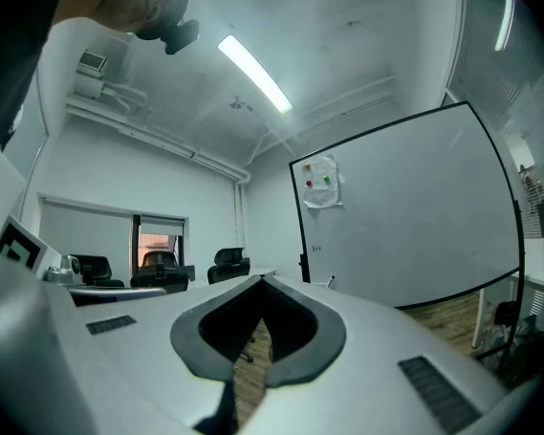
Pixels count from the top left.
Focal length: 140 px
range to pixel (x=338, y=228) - 70.0 cm
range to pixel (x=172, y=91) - 146.1 cm
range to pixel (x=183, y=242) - 223.4 cm
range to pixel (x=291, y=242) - 278.1 cm
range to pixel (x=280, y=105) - 157.0 cm
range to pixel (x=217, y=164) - 265.1 cm
